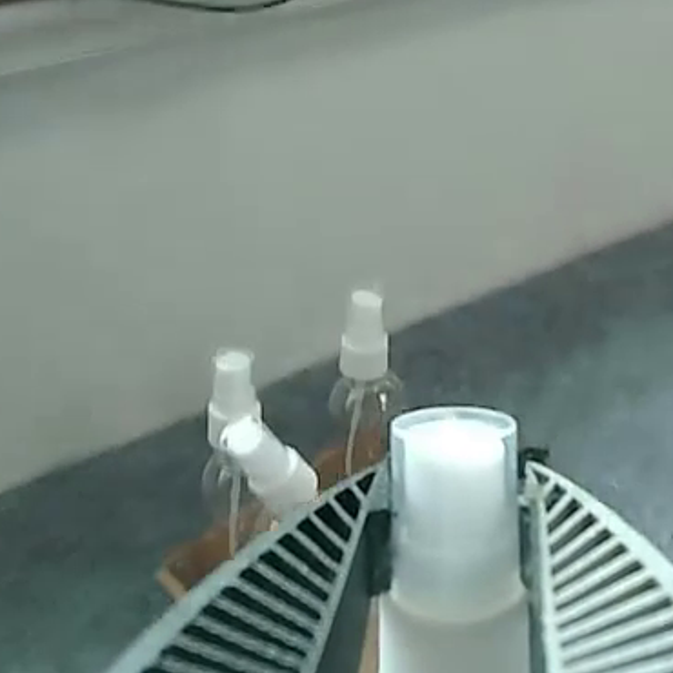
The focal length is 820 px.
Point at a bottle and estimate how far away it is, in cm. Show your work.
Location: (368, 393)
Opposite edges: (336, 385), (402, 399)
Apparent size = sqrt((402 - 336)^2 + (399 - 385)^2) = 67 px
True size ≈ 3.4 cm
Depth = focal length * true size / apparent size = 820 * 3.4 / 67 = 41.6 cm
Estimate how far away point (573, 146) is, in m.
0.604
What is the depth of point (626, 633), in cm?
9.3
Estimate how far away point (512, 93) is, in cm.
55.1
